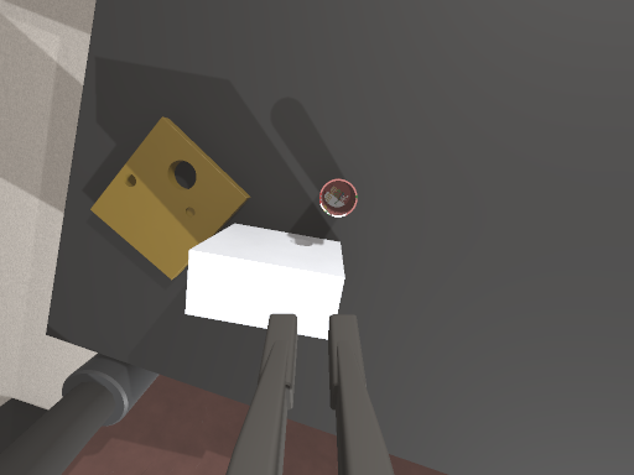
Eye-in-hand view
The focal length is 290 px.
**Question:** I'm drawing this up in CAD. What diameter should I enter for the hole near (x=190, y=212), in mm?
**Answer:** 11

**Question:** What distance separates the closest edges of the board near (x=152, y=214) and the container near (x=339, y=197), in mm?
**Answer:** 81

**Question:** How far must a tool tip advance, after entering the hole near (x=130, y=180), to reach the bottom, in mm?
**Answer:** 8

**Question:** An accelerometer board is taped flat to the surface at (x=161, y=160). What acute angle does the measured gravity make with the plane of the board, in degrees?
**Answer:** 90

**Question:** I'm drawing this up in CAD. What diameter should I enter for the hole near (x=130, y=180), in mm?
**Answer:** 14

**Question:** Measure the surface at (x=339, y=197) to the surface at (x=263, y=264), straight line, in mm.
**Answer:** 128

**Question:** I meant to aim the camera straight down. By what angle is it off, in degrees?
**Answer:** 14

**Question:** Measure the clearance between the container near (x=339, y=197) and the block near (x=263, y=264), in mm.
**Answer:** 37

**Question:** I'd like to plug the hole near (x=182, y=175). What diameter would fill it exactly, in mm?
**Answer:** 32

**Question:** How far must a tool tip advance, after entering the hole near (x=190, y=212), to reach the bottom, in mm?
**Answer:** 4

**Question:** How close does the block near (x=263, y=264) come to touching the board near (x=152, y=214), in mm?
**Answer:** 7

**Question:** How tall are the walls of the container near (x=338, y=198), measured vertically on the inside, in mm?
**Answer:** 46

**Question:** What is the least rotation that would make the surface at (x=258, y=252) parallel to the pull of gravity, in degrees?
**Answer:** 0

